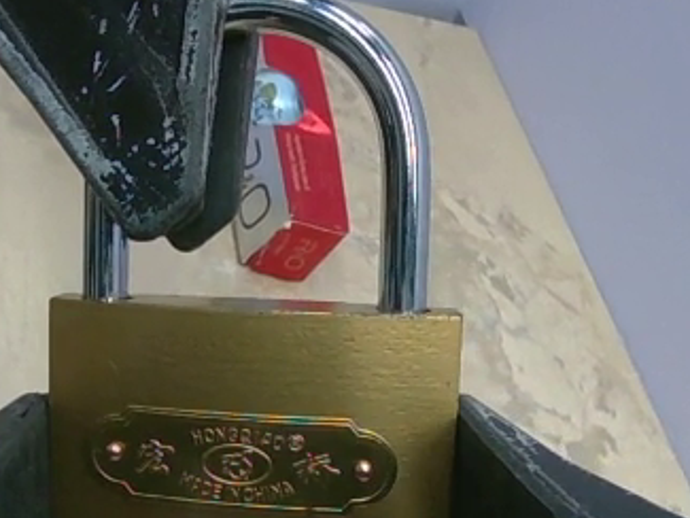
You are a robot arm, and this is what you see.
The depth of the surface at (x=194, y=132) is 12 centimetres.
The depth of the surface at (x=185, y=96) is 12 centimetres.
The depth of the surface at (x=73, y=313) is 12 centimetres.
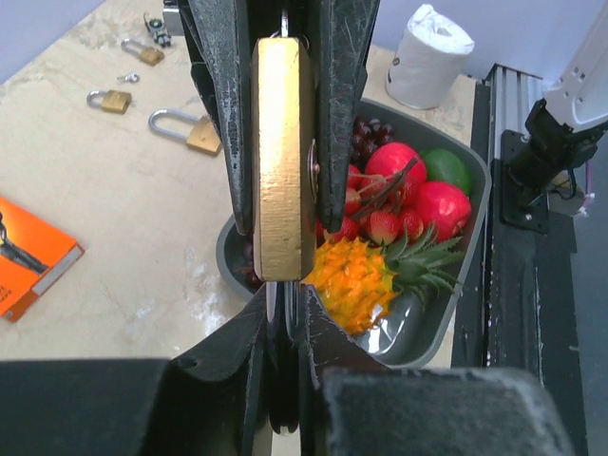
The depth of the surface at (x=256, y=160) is 9 centimetres.
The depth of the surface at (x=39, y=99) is 53 centimetres.
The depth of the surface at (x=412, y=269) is 38 centimetres.
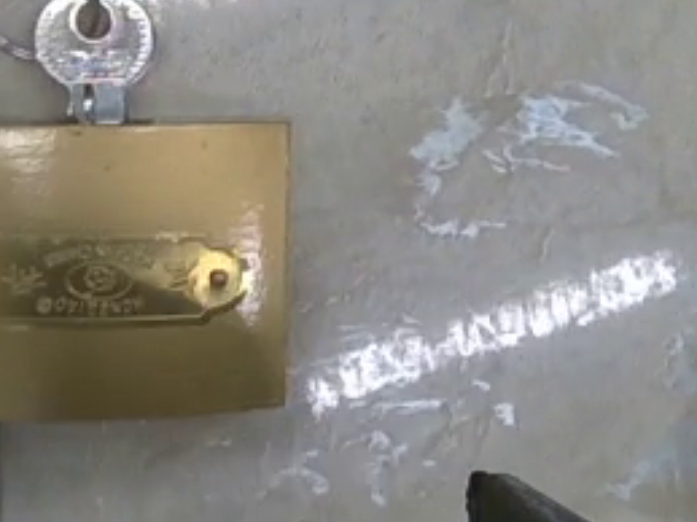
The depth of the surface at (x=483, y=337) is 21 centimetres.
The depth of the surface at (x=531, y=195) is 21 centimetres.
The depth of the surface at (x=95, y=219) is 17 centimetres.
